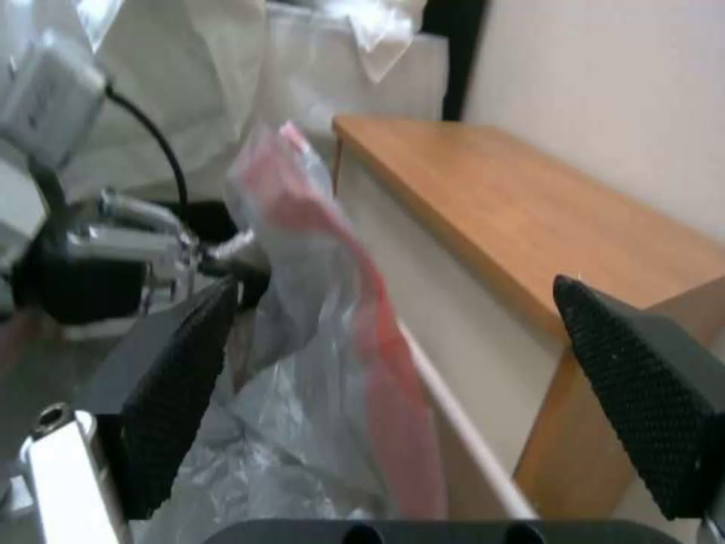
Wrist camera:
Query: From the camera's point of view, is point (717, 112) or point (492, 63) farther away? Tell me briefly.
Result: Farther: point (492, 63)
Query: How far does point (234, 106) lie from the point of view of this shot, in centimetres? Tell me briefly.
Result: Estimated at 42.4 cm.
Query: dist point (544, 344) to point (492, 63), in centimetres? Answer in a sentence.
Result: It's about 51.1 cm.
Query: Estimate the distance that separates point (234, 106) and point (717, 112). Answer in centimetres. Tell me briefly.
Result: Around 55.7 cm.
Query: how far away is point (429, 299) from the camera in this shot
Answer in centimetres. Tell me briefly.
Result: Close to 40.1 cm.
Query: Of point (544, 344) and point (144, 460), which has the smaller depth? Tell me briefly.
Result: Should be point (144, 460).
